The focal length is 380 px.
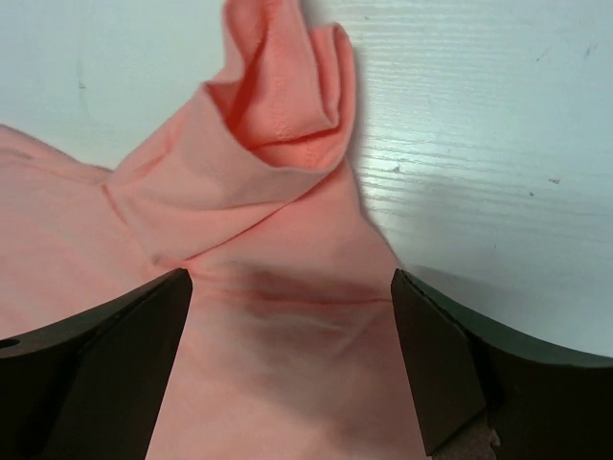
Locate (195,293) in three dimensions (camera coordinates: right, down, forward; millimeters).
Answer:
(-62, 32, 210)

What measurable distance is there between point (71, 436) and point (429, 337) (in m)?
0.089

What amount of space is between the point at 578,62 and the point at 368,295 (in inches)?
5.25

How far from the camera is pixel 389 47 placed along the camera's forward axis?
174 millimetres

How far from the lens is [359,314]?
18.4cm

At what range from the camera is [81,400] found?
0.078 meters

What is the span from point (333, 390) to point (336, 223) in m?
0.086

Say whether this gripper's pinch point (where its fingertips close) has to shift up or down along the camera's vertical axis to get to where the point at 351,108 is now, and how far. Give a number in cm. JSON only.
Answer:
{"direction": "up", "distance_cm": 7.3}

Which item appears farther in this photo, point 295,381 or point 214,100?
point 295,381

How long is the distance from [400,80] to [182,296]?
135mm

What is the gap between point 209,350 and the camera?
0.211 meters

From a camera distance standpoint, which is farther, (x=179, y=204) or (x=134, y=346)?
(x=179, y=204)

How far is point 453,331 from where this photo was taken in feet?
0.292

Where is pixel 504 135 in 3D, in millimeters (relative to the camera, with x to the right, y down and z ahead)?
(87, -44, 163)

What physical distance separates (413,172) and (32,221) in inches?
9.40

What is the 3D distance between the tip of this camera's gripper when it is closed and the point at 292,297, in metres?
0.044

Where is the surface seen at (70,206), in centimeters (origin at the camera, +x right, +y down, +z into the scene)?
(-14.7, -1.8, 23.1)

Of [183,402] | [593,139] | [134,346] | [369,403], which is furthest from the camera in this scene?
[183,402]

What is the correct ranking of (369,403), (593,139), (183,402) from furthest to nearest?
(183,402) > (369,403) > (593,139)

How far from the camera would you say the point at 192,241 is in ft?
0.642

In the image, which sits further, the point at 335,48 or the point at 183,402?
the point at 183,402

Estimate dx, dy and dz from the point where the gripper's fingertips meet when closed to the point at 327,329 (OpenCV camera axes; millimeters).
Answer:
(17, 30, 40)

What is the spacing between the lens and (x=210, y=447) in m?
0.216

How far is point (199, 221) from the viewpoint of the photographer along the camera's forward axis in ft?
0.630

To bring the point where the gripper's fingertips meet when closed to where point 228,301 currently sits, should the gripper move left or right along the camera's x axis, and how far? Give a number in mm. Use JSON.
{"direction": "left", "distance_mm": 37}

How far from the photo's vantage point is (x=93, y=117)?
0.222 metres

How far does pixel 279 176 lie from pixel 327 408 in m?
0.121
